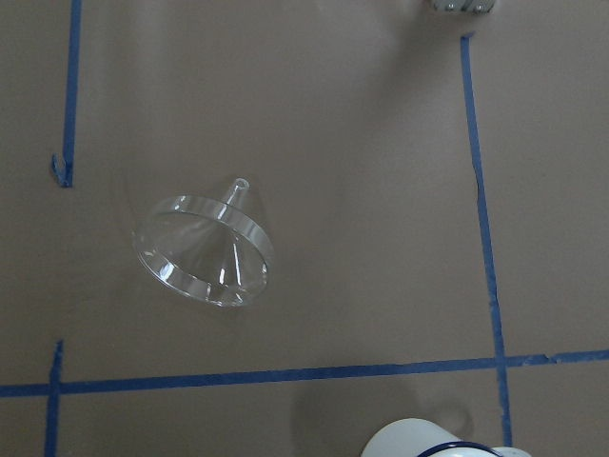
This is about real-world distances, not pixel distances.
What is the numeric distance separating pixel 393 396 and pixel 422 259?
0.13 m

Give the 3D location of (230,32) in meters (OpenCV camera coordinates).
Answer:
(-0.074, -0.198, 0.443)

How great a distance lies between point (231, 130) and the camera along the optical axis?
426mm

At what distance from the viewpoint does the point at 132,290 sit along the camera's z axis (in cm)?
39.1

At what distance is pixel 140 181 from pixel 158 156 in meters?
0.03

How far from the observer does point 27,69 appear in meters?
0.41

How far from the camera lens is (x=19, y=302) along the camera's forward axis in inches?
14.86

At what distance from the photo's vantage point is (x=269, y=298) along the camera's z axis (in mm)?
406

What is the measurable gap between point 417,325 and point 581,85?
0.33 m

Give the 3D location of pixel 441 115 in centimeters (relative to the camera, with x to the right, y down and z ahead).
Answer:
(14.1, -11.9, 45.7)

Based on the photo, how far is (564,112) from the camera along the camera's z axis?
1.563 ft

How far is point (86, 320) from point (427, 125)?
1.224 feet

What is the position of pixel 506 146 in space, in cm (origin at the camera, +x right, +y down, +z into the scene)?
(21.1, -8.8, 46.1)

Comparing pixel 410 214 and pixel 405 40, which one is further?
pixel 405 40

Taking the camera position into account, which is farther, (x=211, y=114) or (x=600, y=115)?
(x=600, y=115)

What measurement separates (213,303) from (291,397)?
109mm

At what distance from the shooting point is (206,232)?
0.41m

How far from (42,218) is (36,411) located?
0.16 metres

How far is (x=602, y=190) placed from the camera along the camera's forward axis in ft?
1.53

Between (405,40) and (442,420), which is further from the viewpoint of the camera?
(405,40)

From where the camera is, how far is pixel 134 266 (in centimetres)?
39.5

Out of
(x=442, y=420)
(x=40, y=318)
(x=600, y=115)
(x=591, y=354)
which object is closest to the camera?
(x=40, y=318)

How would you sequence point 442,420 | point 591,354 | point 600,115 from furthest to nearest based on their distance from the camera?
point 600,115 → point 591,354 → point 442,420
